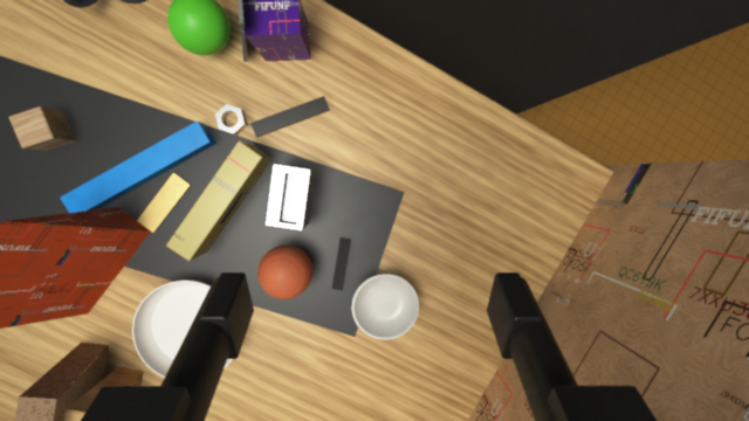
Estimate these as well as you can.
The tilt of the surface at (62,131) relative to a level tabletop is 90 degrees.
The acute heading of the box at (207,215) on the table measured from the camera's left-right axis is 54 degrees.
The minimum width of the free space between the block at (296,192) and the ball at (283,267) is 2.6 cm.
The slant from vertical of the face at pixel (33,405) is 79 degrees.
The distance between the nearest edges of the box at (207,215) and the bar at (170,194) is 3.4 cm.
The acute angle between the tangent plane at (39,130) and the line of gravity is 90 degrees.
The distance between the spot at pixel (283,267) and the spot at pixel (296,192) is 9.0 cm.
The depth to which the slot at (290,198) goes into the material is 2.2 cm.
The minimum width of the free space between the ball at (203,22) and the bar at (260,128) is 8.9 cm.
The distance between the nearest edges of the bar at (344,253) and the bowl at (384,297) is 2.2 cm.
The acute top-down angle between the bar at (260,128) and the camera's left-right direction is 20 degrees.
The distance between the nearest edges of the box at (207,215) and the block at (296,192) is 1.7 cm.
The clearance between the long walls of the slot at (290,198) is 2.1 cm.
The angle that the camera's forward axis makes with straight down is 6 degrees.
